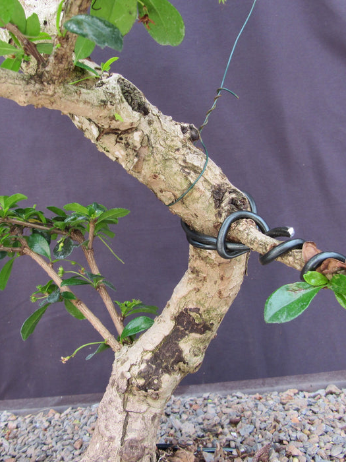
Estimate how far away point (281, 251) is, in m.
0.330
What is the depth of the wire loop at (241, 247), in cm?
36.4
